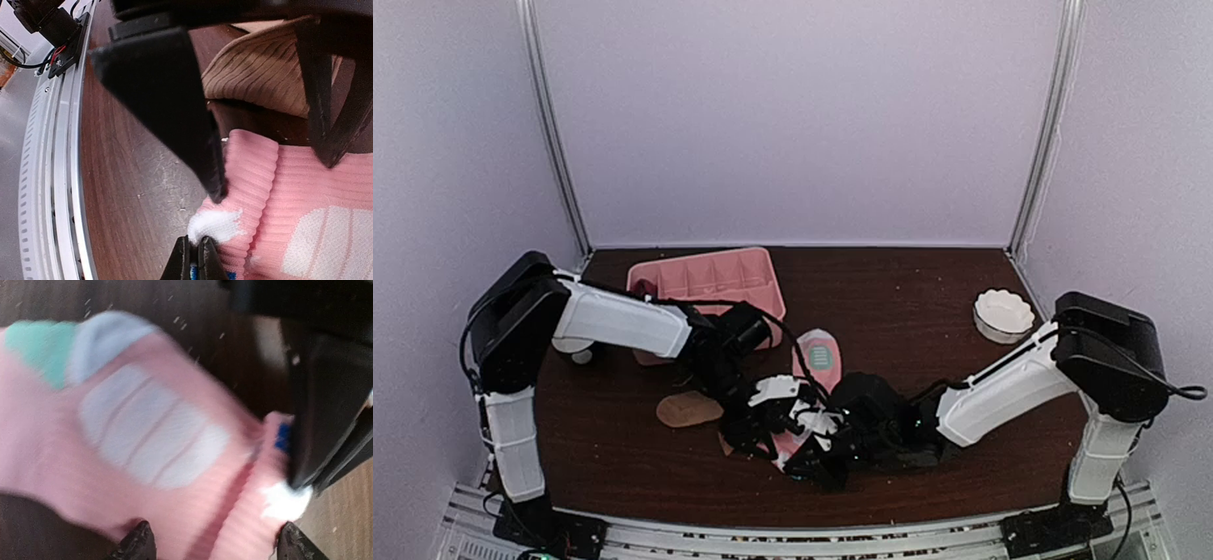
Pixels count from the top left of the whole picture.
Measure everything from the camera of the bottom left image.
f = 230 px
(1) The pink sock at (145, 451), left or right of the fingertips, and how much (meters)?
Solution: left by 0.031 meters
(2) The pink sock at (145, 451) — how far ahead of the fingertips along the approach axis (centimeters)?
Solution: ~2.0 centimeters
